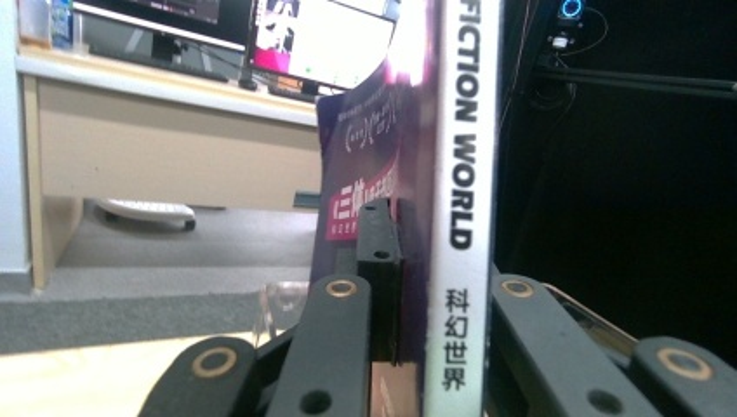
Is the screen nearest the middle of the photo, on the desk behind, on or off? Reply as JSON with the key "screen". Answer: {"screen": "on"}
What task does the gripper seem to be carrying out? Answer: It seems to be grasping a magazine or thin book held upright between its jaws.
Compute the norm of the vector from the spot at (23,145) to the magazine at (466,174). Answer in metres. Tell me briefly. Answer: Approximately 1.409 m.
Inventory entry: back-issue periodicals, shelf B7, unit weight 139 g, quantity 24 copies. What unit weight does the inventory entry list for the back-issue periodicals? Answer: The entry lists a unit weight of 139 g.
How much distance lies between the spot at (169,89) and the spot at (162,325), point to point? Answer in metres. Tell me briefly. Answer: 0.746 m
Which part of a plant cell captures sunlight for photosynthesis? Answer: The chloroplast captures sunlight for photosynthesis.
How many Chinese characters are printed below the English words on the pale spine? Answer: Four characters
